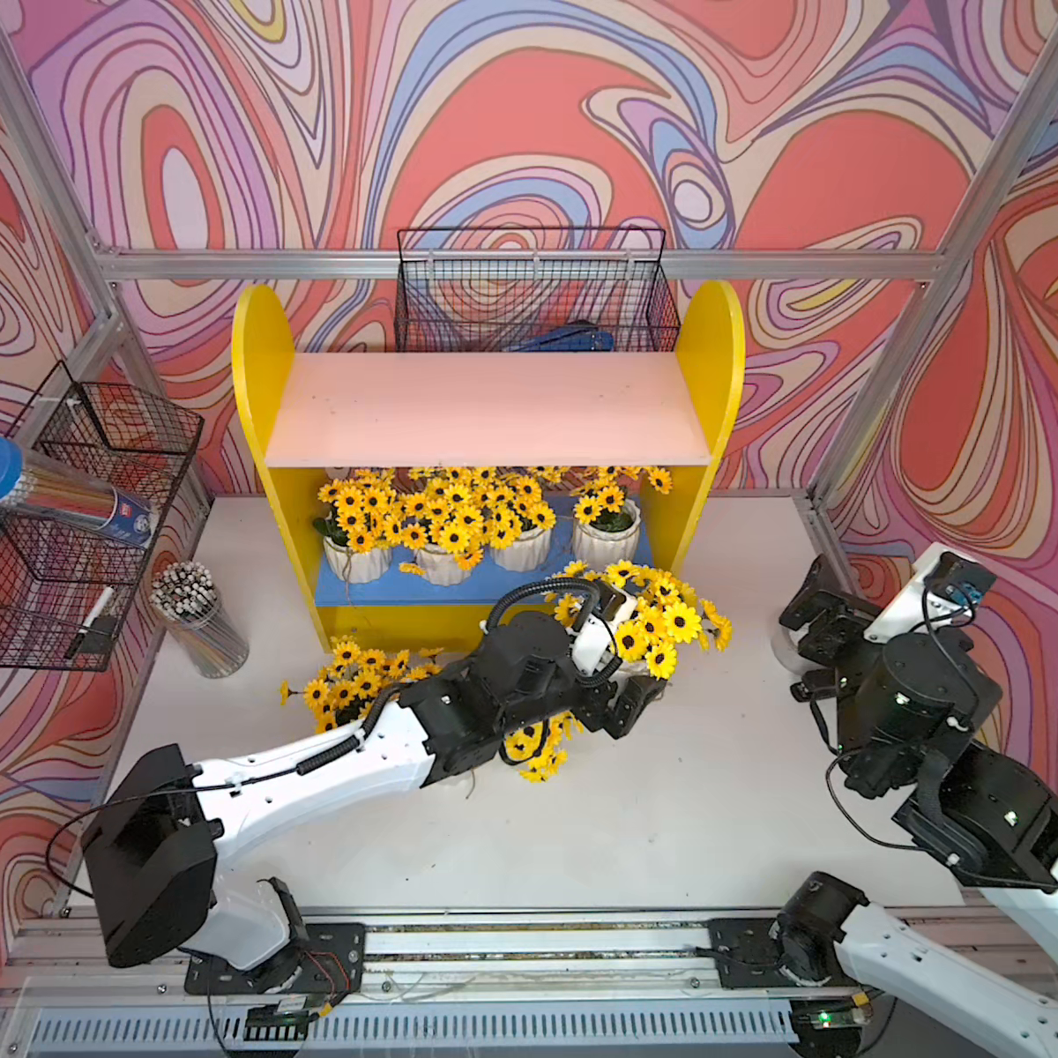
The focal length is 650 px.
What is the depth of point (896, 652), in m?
0.438
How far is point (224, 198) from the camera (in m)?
0.862
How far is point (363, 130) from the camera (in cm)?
81.2
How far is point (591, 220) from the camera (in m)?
0.899
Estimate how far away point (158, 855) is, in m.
0.411
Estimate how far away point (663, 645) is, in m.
0.607
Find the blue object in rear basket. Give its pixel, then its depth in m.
(580, 337), 0.904 m
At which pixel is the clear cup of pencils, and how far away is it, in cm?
(186, 597), 84.9 cm
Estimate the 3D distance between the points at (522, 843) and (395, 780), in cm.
38.8
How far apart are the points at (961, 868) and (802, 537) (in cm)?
82.6
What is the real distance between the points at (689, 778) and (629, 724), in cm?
32.6
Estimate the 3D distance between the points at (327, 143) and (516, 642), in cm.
69.6
